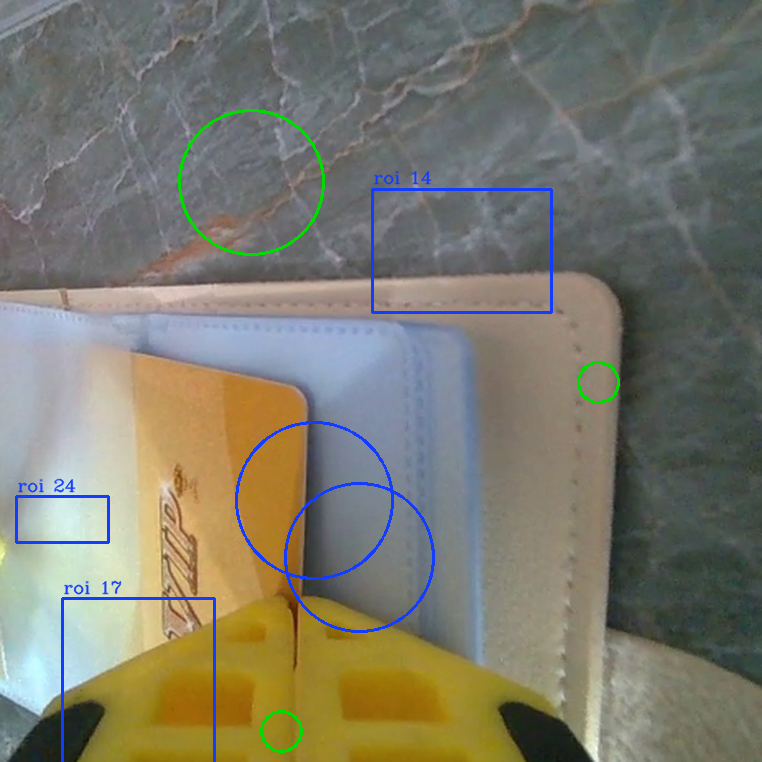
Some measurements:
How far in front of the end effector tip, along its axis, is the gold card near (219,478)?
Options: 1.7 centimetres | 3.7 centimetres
1.7 centimetres
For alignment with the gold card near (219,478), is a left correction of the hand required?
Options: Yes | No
Yes
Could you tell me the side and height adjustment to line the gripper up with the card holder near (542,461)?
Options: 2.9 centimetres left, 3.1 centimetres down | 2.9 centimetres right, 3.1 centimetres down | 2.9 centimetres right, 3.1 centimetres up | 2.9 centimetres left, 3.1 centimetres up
2.9 centimetres right, 3.1 centimetres up
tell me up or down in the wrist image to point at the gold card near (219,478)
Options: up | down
up
